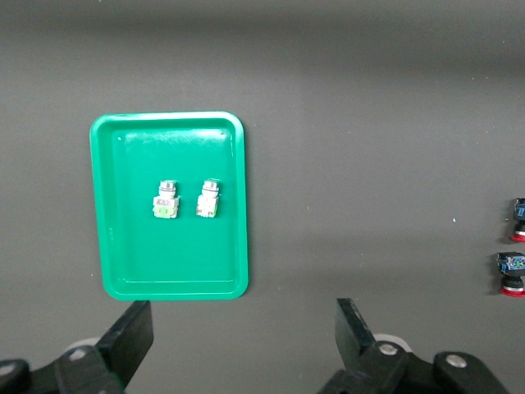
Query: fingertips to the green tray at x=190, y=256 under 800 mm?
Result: Yep
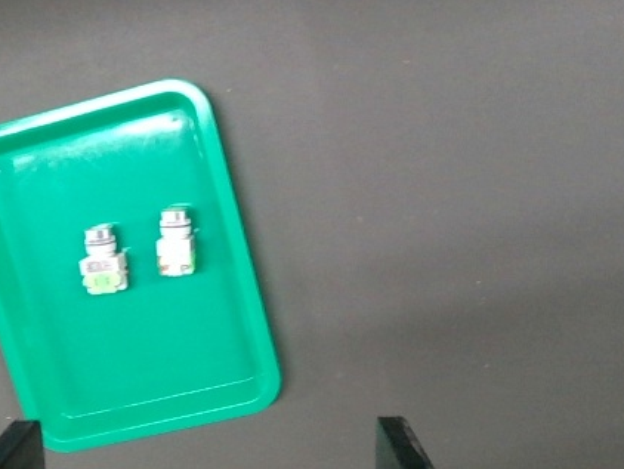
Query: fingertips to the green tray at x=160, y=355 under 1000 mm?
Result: Yep
